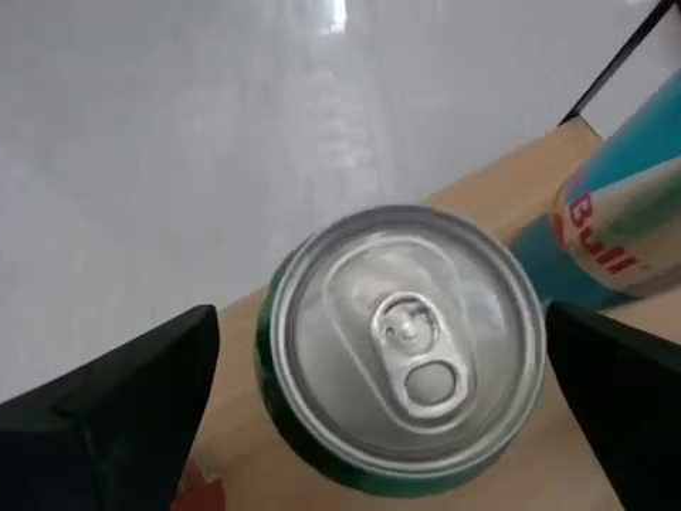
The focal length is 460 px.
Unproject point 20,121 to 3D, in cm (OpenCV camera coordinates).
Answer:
(-20.8, -8.7, 29.7)

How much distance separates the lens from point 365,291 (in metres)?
0.10

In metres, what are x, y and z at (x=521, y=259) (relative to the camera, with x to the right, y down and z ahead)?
(0.078, 0.001, 0.198)

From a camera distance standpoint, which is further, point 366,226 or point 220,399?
point 220,399

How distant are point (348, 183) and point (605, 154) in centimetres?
16.7

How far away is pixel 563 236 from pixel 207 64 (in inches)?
10.29

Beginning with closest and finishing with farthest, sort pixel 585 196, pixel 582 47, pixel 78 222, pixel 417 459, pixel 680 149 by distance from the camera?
pixel 417 459 → pixel 680 149 → pixel 585 196 → pixel 78 222 → pixel 582 47

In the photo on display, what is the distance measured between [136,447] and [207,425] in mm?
134

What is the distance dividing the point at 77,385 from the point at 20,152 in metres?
0.29

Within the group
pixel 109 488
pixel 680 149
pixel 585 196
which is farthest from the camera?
pixel 585 196

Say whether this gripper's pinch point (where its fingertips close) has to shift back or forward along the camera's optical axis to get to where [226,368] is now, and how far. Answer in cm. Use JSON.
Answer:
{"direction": "forward", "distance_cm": 9.7}

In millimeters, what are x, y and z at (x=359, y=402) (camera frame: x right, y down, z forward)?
(4, 29, 90)

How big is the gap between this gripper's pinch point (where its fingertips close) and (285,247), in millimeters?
172

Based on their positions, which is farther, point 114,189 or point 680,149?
point 114,189

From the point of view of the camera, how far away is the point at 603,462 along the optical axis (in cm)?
8.7

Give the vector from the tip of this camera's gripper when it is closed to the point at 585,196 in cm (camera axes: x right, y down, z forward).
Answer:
(6.8, -3.7, 3.7)

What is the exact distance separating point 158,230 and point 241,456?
145 millimetres

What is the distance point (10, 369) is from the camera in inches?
9.75

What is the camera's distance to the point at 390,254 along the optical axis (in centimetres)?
9.9

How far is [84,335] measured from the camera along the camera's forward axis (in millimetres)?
254

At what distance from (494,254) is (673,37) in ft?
1.16

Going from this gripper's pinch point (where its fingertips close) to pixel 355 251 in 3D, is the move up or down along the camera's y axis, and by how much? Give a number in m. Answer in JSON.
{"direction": "up", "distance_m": 0.019}

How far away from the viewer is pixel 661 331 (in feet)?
0.72

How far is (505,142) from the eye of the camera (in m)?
0.30

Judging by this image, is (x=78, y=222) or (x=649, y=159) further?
(x=78, y=222)

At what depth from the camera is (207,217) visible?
0.916ft

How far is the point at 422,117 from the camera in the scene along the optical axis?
0.31 meters
